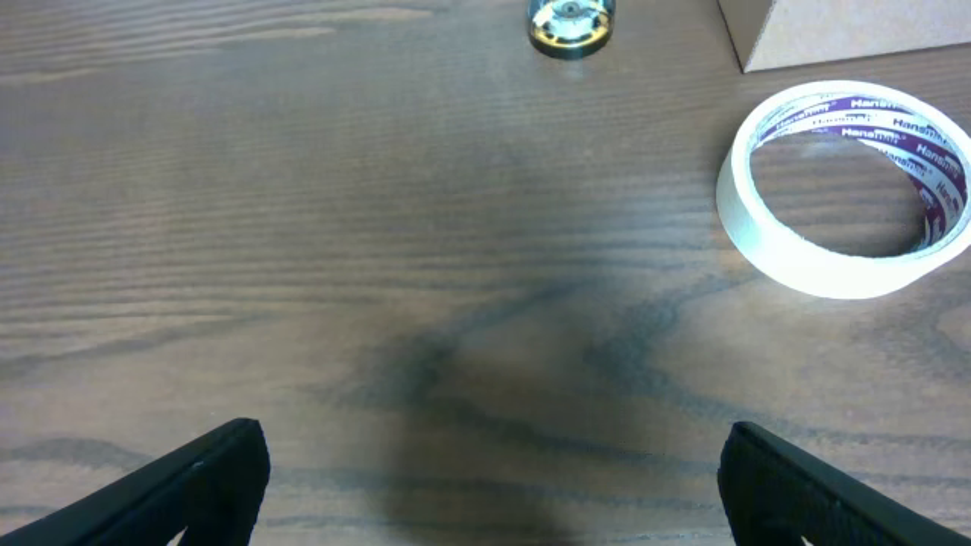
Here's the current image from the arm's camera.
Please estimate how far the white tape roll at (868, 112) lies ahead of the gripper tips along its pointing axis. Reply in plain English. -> Along the gripper's pointing direction, the white tape roll at (868, 112) lies ahead of the fingertips by 0.145 m.
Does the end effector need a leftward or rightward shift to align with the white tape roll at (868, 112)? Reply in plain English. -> Horizontally, the white tape roll at (868, 112) is offset from the gripper to the right.
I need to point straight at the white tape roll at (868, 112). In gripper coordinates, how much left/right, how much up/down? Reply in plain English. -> Aligning the claw with the white tape roll at (868, 112) in the end effector's frame takes 0.161 m right and 0.043 m up.
